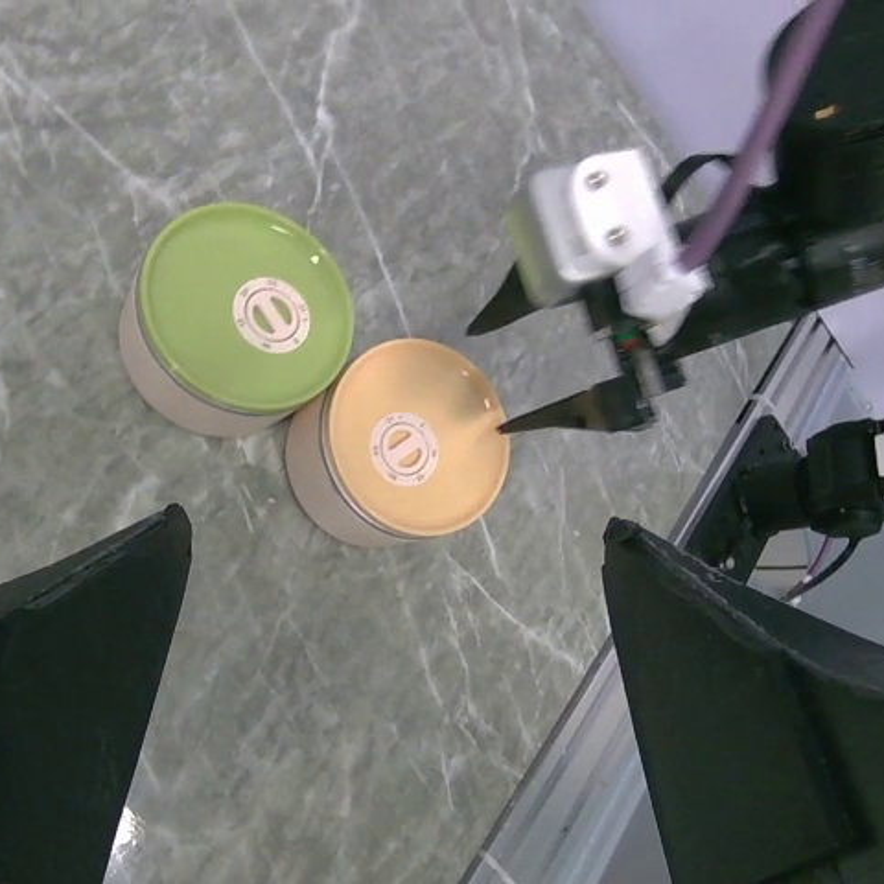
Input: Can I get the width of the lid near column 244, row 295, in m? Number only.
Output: 0.113
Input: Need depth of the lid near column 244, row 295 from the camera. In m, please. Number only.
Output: 0.382
